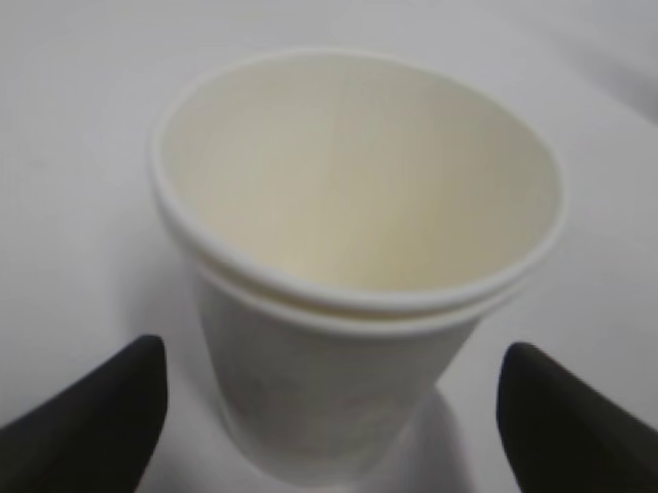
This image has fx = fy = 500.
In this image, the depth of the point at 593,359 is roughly seventeen centimetres.
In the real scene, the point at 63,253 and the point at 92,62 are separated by fourteen centimetres, point to point.
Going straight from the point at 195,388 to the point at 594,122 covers twenty-seven centimetres.
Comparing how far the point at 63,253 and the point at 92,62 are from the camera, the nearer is the point at 63,253.
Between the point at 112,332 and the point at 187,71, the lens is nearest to the point at 112,332.
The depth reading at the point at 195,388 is fifteen centimetres.
